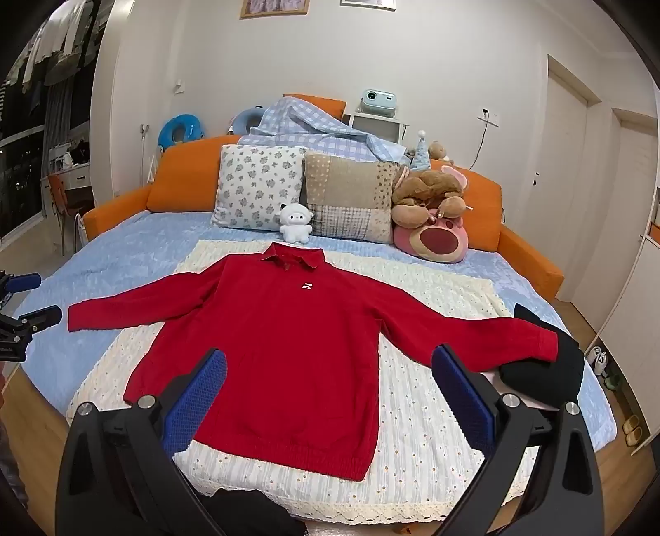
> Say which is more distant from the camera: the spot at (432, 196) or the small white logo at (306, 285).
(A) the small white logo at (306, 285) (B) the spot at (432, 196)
B
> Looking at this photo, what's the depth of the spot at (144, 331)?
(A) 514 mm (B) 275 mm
A
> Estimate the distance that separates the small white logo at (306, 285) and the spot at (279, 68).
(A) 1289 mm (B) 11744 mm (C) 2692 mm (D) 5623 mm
A
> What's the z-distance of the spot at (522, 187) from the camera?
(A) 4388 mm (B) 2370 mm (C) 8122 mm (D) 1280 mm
D
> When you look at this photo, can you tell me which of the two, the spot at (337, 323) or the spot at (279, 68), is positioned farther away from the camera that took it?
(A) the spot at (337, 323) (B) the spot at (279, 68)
B
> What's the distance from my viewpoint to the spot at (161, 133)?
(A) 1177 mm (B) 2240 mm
A
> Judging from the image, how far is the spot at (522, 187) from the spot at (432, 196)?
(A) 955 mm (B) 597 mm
A
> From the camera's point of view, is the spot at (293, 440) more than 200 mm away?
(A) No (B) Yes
B
